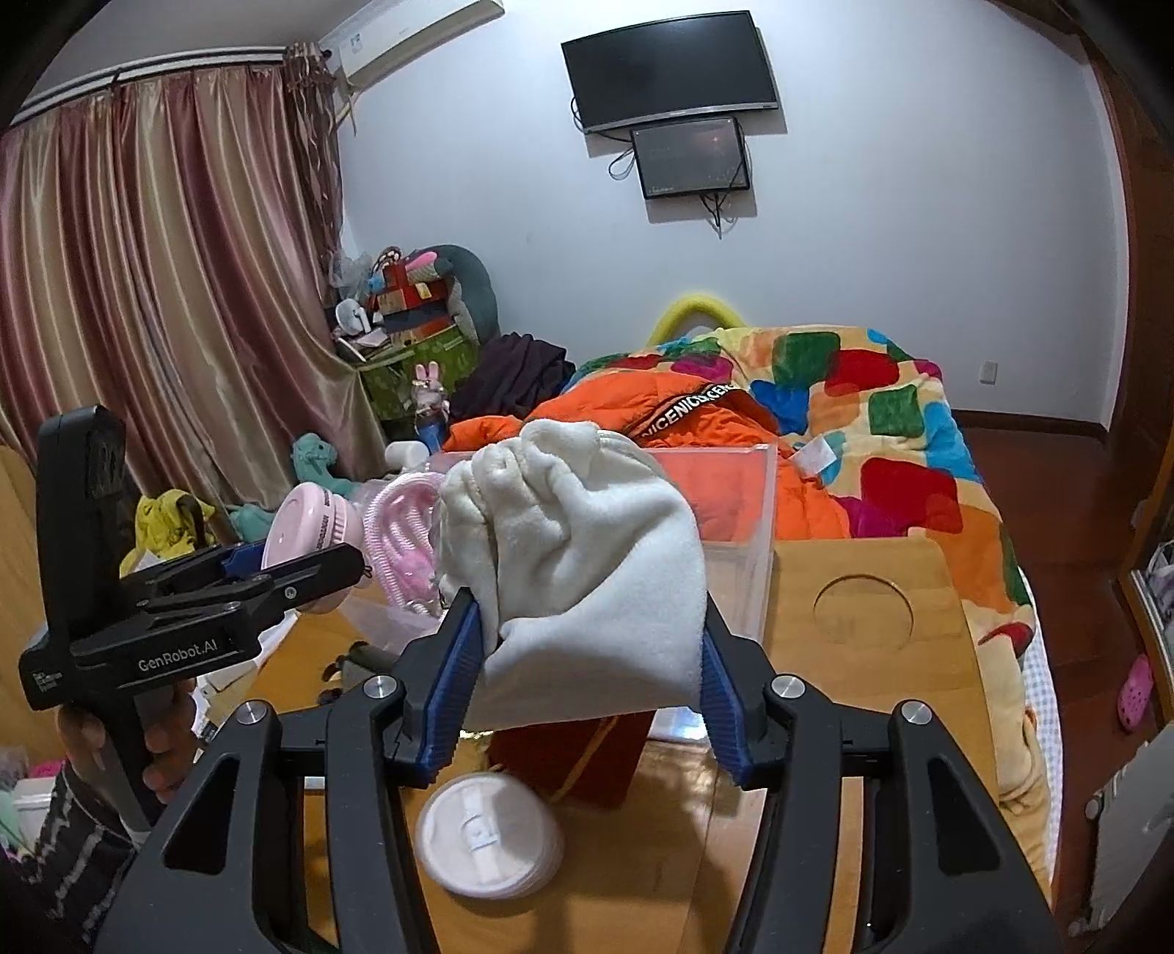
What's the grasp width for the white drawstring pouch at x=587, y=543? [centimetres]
approximately 7.0cm
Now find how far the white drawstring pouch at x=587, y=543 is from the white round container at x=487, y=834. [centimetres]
approximately 15.1cm
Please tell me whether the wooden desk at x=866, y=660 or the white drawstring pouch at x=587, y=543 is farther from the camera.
the wooden desk
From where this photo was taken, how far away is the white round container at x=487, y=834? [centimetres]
approximately 15.4cm
